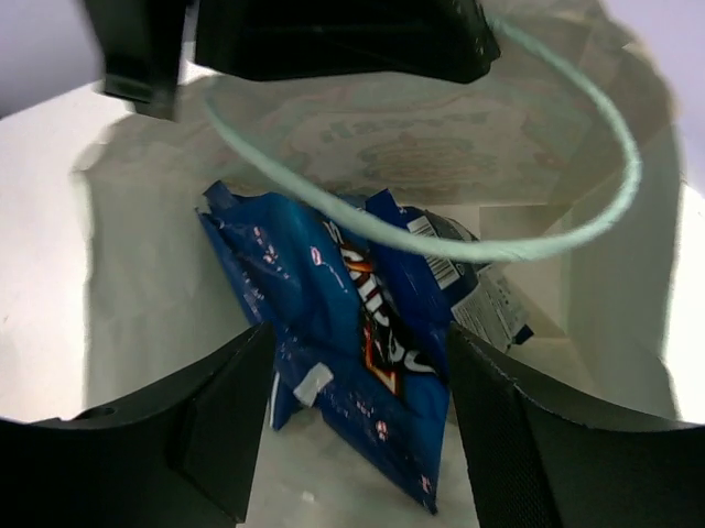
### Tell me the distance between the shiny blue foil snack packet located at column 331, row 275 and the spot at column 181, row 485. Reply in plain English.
From the shiny blue foil snack packet located at column 331, row 275 to the spot at column 181, row 485 it is 13.0 centimetres.

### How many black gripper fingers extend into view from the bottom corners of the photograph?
There are two black gripper fingers extending from the bottom corners.

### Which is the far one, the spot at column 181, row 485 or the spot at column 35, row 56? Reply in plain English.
Of the pair the spot at column 181, row 485 and the spot at column 35, row 56, the one farther out is the spot at column 35, row 56.

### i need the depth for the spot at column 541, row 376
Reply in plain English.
The estimated depth of the spot at column 541, row 376 from the camera is 9.5 centimetres.

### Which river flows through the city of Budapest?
The Danube

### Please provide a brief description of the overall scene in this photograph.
The camera looks down into an open, pale paper bag standing on a white surface. Shiny blue packaging with printed lettering lies inside the bag, and a twisted handle arches above it. Dark parts of a gripper are visible at the edges of the view.

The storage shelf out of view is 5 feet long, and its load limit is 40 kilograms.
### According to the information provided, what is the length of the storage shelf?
5 feet

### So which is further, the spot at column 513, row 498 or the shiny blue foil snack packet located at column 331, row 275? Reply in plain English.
In terms of distance to the camera, between the spot at column 513, row 498 and the shiny blue foil snack packet located at column 331, row 275 the larger belongs to the shiny blue foil snack packet located at column 331, row 275.

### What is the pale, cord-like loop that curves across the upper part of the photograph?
A bag handle

